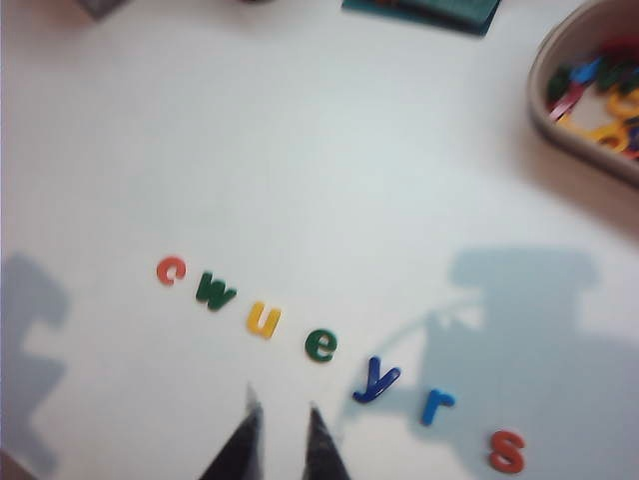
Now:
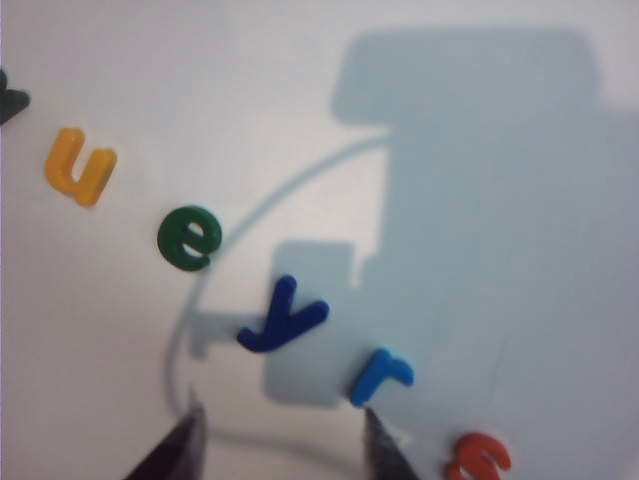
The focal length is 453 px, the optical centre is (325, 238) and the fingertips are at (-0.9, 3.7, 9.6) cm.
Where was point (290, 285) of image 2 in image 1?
[376, 361]
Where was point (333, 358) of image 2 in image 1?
[408, 401]
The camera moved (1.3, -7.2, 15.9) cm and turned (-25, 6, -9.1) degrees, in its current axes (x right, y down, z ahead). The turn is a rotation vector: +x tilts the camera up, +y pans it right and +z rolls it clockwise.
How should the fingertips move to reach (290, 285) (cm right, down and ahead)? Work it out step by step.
Same point in image 1: (376, 361)
Lens distortion: small
Without the rotation = (376, 361) rotated by (25, -6, 9.1) degrees = (323, 163)
Shift in y = 163 − 285 = -122 px
Pixels from centre = 163 − 238 = -75 px
Depth = (focal length × move down − pixels from centre × move ahead) / shift = (453 × (-7.2) − (-75) × 15.9) / (-122) = (-3261.6 − (-1192.5)) / (-122) = -2069.1 / (-122) = 17.0 cm
Right of the camera = (x − centre x) × depth / focal length = (290 − 325) × 17.0 / 453 = -1.3 cm
Down from the camera = (y − centre y) × depth / focal length = (285 − 238) × 17.0 / 453 = 1.8 cm
From the fingertips = (right, down, depth) − fingertips = (-1.3, 1.8, 17.0) − (-0.9, 3.7, 9.6) = (-0.4, -1.9, 7.4) cm
Between the fingers? no
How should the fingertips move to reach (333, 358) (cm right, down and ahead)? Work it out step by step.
Same point in image 1: (408, 401)
Lens distortion: small
Without the rotation = (408, 401) rotated by (25, -6, 9.1) degrees = (346, 203)
Shift in y = 203 − 358 = -155 px
Pixels from centre = 203 − 238 = -35 px
Depth = (focal length × move down − pixels from centre × move ahead) / shift = (453 × (-7.2) − (-35) × 15.9) / (-155) = (-3261.6 − (-556.5)) / (-155) = -2705.1 / (-155) = 17.5 cm
Right of the camera = (x − centre x) × depth / focal length = (333 − 325) × 17.5 / 453 = 0.3 cm
Down from the camera = (y − centre y) × depth / focal length = (358 − 238) × 17.5 / 453 = 4.6 cm
From the fingertips = (right, down, depth) − fingertips = (0.3, 4.6, 17.5) − (-0.9, 3.7, 9.6) = (1.2, 0.9, 7.9) cm
Between the fingers? no
